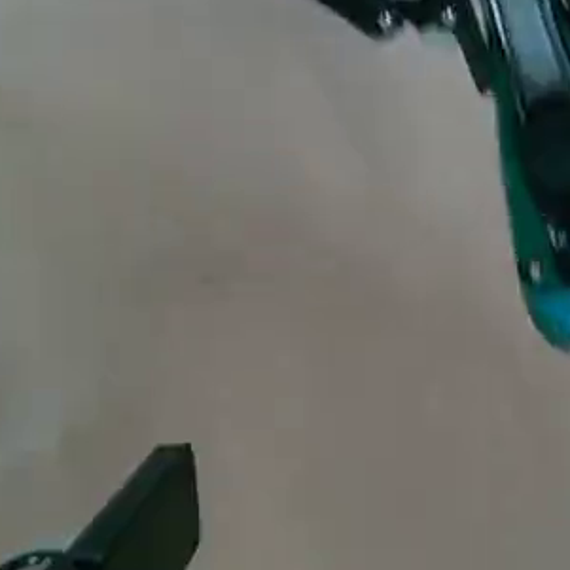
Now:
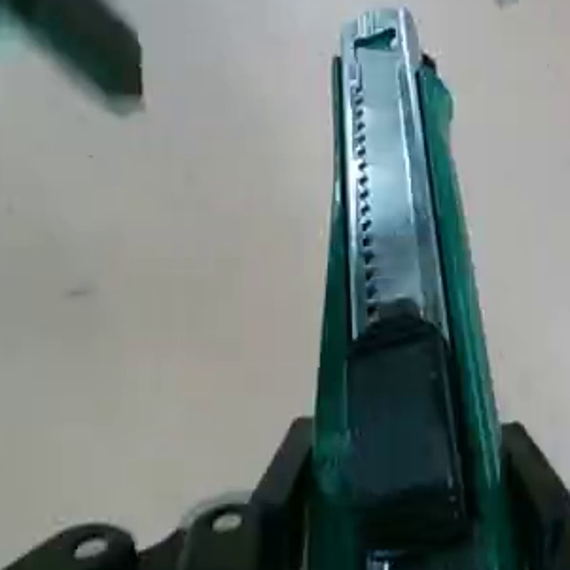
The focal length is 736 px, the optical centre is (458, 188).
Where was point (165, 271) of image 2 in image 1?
[291, 264]
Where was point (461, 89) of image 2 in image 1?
hidden
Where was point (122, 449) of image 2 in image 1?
[244, 419]
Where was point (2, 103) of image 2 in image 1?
[163, 113]
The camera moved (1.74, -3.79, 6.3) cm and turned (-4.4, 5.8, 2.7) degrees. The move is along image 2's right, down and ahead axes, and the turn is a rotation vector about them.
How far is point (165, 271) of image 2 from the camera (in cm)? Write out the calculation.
Same point in image 1: (291, 264)
Lens distortion: small
Corrected for the turn = (291, 264) rotated by (4.4, -5.8, -2.7) degrees = (214, 218)
Parallax in y = 218 - 271 = -53 px
Pixels from centre = 218 - 188 = 30 px
Depth = (focal length × move down - pixels from centre × move ahead) / parallax = (736 × (-3.79) - 30 × 6.3) / (-53) = (-2789.44 - 189) / (-53) = -2978.44 / (-53) = 56.2 cm
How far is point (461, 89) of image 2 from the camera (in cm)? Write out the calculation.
Same point in image 1: hidden, so can't triangulate
Depth by eye ≈ 59.0 cm
